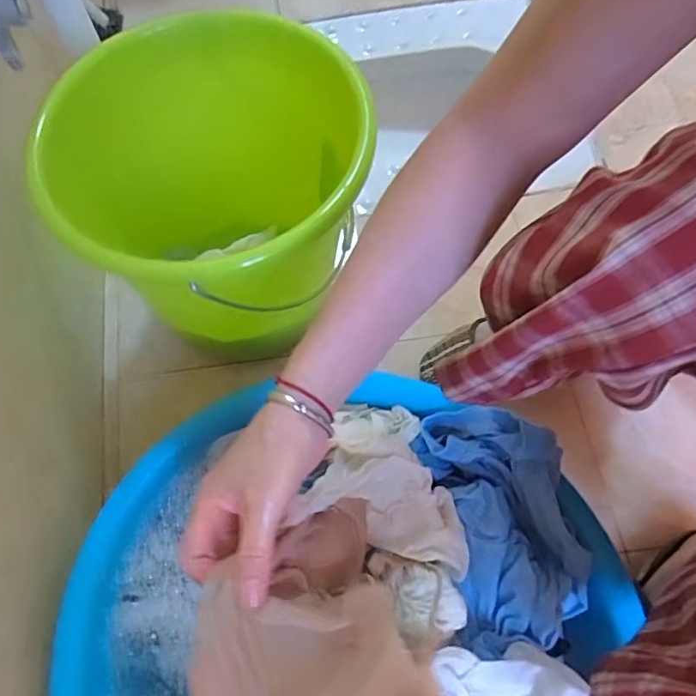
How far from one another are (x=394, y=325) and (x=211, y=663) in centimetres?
22.9

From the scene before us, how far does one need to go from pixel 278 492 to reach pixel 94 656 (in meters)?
0.308

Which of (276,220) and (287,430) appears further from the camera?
(276,220)

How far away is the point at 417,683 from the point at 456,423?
24.1cm

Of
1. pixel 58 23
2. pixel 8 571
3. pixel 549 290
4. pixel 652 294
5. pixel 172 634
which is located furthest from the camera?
pixel 58 23

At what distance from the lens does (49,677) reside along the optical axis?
441 mm

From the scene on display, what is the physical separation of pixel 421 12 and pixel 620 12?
832 mm

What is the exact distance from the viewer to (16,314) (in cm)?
53.4

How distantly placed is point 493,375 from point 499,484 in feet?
0.575

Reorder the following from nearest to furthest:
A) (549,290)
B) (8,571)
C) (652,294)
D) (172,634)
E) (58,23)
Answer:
(652,294) < (549,290) < (8,571) < (172,634) < (58,23)

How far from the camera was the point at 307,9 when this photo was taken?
0.947 meters

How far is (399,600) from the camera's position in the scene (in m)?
0.439

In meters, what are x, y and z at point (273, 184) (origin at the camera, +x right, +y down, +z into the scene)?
(-0.096, -0.202, 0.647)

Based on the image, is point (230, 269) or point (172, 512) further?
point (172, 512)

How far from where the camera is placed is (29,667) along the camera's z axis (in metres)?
0.422

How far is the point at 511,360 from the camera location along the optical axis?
0.338 m

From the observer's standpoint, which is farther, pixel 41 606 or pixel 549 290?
pixel 41 606

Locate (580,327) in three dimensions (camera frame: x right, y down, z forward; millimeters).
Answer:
(120, -10, 288)

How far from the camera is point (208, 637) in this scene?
0.934 feet

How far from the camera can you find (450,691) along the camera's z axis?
396 mm

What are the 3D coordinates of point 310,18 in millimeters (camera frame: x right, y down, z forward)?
(-74, -591, 949)

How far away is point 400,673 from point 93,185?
22.01 inches

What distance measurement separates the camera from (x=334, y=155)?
2.056 feet
